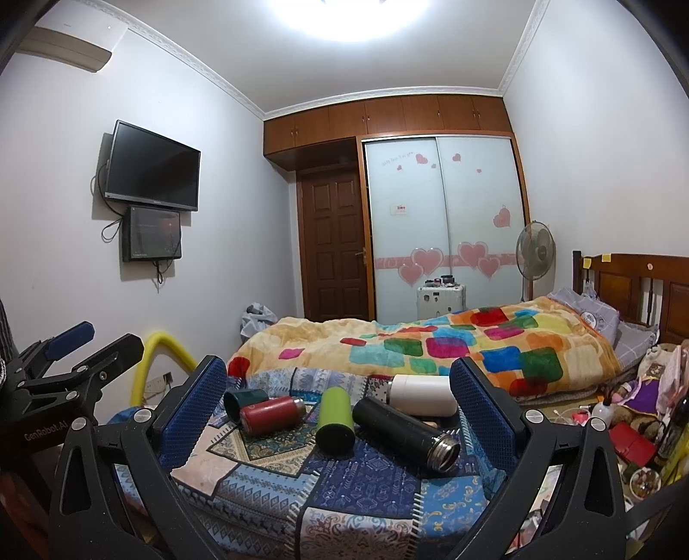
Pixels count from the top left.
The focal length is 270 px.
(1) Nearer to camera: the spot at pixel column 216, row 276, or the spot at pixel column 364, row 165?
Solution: spot at pixel column 216, row 276
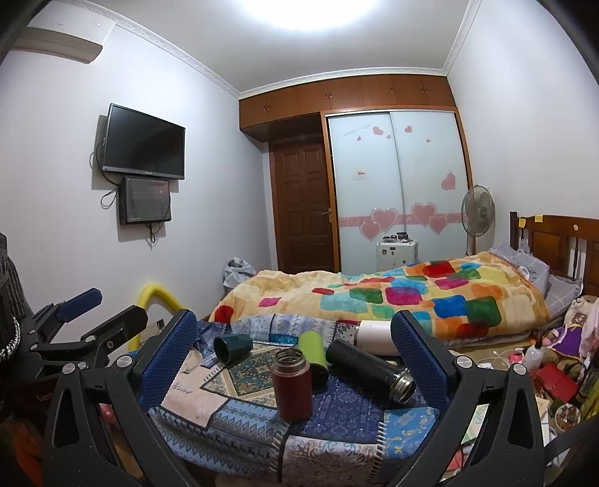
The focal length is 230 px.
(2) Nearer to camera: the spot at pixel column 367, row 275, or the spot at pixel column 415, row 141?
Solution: spot at pixel column 367, row 275
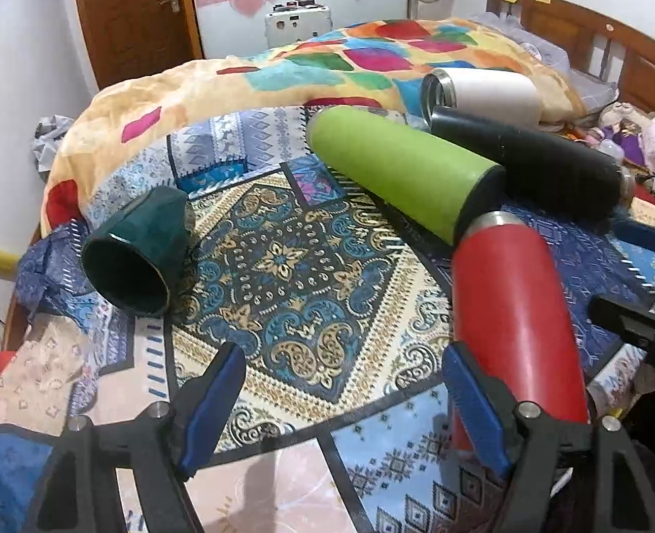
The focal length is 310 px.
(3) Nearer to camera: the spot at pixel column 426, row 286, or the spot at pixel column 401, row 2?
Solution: spot at pixel column 426, row 286
